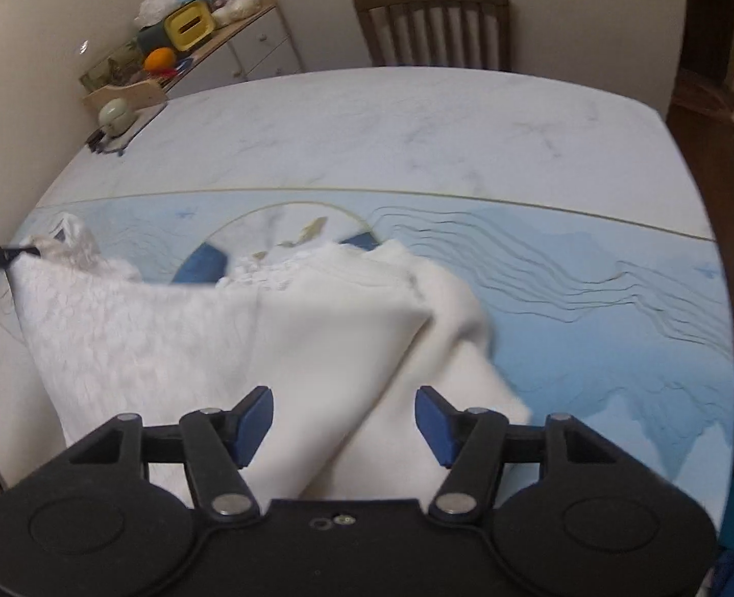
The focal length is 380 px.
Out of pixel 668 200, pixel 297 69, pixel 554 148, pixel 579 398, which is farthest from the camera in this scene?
pixel 297 69

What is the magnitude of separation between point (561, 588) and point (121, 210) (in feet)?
2.040

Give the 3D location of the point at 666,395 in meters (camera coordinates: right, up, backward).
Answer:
(0.205, -0.064, -0.194)

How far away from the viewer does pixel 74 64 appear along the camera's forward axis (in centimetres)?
62.3

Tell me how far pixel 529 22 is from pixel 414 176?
2.983 feet

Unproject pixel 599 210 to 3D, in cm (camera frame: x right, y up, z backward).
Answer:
(20.4, 7.8, -28.4)

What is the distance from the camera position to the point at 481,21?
85.3cm

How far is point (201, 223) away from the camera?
39.8 cm

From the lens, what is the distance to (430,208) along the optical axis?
0.327 m

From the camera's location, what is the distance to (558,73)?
0.917m

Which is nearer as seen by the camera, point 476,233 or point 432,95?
point 476,233

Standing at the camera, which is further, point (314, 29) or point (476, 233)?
point (314, 29)

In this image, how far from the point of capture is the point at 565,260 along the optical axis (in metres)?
0.269

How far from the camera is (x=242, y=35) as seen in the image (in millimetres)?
870

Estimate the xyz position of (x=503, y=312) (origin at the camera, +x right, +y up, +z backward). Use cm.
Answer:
(9.8, -1.0, -26.0)

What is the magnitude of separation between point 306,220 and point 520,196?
20.0 centimetres

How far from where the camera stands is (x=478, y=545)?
47 mm

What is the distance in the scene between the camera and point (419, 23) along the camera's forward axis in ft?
3.085

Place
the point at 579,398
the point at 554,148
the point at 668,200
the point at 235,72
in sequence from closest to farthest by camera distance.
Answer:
the point at 579,398, the point at 668,200, the point at 554,148, the point at 235,72

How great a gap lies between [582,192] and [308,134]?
0.322m

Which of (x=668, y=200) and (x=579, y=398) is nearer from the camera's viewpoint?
(x=579, y=398)

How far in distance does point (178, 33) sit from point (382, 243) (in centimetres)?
92.0

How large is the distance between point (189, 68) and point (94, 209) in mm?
476
